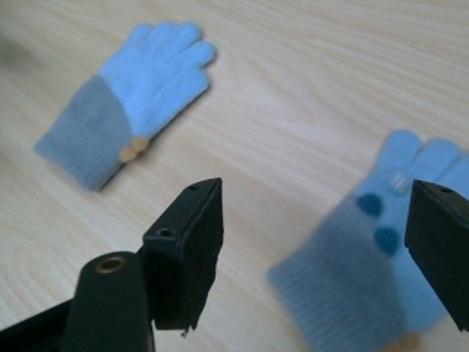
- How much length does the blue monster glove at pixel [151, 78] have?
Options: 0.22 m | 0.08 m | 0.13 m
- 0.13 m
